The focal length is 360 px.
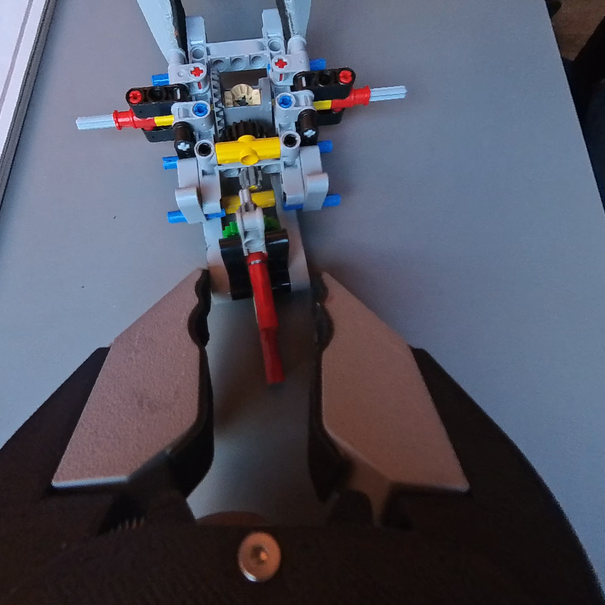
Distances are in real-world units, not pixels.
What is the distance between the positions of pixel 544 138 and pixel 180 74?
17.5cm

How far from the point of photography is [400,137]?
18.2cm

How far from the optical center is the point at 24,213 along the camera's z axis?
149mm

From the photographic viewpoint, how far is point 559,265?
0.174 m

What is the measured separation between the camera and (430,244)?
169mm

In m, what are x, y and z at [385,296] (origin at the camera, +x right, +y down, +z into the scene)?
(0.035, -0.002, 0.161)

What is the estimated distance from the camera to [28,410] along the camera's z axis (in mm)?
128

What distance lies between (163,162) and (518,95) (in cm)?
18.0

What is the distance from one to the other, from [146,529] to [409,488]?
0.044 metres

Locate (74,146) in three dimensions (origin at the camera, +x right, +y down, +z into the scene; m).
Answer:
(-0.109, -0.074, 0.159)

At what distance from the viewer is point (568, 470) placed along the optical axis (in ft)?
0.495

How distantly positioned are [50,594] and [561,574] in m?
0.071

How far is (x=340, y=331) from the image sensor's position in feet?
0.330

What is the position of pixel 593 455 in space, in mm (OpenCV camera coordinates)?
(113, 61, 154)

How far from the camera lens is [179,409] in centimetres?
7.3

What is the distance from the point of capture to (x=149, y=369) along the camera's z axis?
0.269 ft
